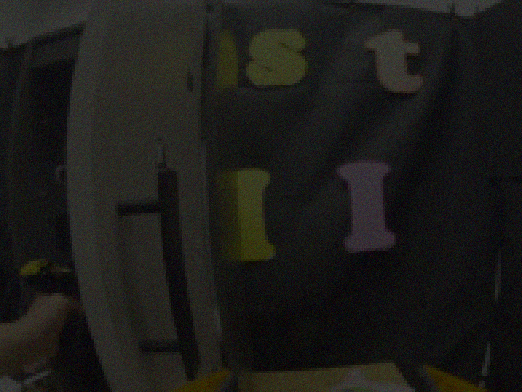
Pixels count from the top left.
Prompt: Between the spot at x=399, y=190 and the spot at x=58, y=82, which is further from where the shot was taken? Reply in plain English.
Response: From the camera's viewpoint, the farther of the spot at x=58, y=82 and the spot at x=399, y=190 is the spot at x=399, y=190.

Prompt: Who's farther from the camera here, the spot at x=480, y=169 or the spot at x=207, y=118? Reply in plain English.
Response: Between the spot at x=480, y=169 and the spot at x=207, y=118, the more distant from the lens is the spot at x=480, y=169.

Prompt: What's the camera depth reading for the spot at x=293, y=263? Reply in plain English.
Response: The spot at x=293, y=263 appears at a camera distance of 109.0 centimetres.

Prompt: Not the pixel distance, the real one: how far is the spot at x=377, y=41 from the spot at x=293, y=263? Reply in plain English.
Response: Measured in 3D, the distance from the spot at x=377, y=41 to the spot at x=293, y=263 is 96.4 centimetres.

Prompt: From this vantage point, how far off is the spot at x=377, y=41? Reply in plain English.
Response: From the lens, the spot at x=377, y=41 is about 116.2 centimetres away.

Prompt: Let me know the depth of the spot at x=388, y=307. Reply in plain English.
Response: The distance from the camera to the spot at x=388, y=307 is 105.3 centimetres.

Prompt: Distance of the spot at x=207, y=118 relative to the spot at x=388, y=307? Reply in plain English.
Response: As the crow flies, the spot at x=388, y=307 to the spot at x=207, y=118 is 90.6 centimetres.

